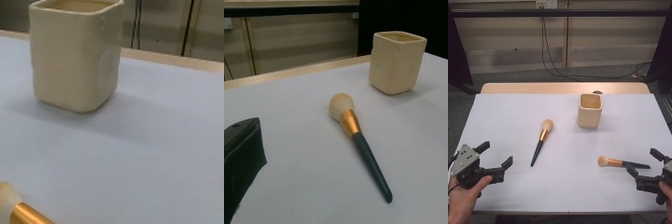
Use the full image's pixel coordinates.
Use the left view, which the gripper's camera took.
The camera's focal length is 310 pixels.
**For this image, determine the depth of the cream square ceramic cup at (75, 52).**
29.6cm

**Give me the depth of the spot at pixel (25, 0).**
167.4cm

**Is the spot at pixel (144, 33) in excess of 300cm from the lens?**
nope

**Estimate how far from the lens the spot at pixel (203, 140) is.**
31.3cm

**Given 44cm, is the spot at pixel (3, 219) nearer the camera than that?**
yep

